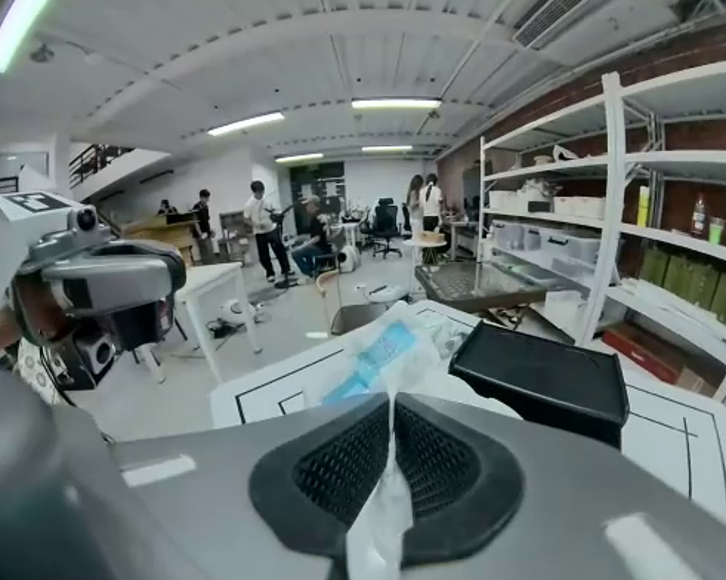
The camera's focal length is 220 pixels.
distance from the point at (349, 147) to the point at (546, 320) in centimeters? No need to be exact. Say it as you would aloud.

five hundred fifty-one centimetres

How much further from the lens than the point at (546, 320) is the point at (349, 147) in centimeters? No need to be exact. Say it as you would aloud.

three hundred twenty centimetres

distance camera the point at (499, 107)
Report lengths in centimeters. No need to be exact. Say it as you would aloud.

two hundred sixty-one centimetres

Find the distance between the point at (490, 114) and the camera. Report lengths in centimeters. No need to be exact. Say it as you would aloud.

three hundred one centimetres

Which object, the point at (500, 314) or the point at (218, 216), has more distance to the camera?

the point at (218, 216)

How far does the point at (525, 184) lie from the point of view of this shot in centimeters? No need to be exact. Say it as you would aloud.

one hundred seventy-seven centimetres

